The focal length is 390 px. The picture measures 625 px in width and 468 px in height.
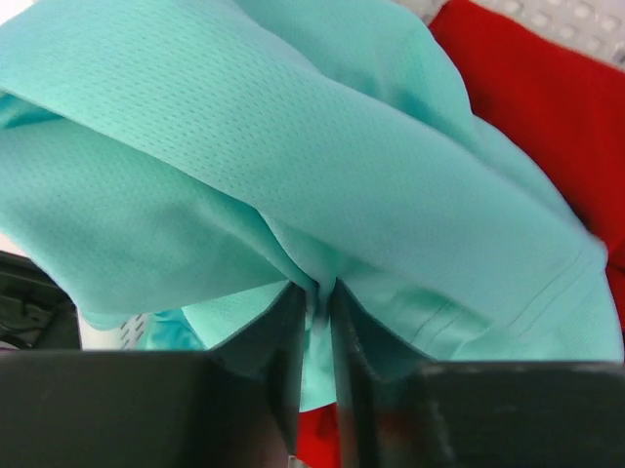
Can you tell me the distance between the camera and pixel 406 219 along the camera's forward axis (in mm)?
117

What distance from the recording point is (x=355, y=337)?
8.8 cm

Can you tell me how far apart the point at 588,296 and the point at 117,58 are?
0.18 m

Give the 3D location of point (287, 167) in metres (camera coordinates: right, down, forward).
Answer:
(-0.008, -0.019, 0.099)

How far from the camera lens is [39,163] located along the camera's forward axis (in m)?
0.09

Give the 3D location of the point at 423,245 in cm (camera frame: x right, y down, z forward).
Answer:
(3.3, 0.2, 12.3)

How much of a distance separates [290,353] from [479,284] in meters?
0.08

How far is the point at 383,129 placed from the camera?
0.344 ft

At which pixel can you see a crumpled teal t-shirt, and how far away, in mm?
(322, 136), 99 mm

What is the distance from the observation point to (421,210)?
0.12 m

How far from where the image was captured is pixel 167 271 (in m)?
0.12

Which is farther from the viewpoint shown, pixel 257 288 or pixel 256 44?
pixel 257 288

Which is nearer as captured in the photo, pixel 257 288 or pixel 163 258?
pixel 163 258

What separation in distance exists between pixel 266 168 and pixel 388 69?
0.220 feet

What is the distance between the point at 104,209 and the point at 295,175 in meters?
0.05

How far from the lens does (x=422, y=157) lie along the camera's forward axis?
112 millimetres

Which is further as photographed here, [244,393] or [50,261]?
[50,261]

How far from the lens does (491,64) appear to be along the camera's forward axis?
0.16 metres

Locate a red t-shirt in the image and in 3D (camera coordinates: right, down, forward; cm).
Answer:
(548, 108), at (9.4, -5.4, 15.6)
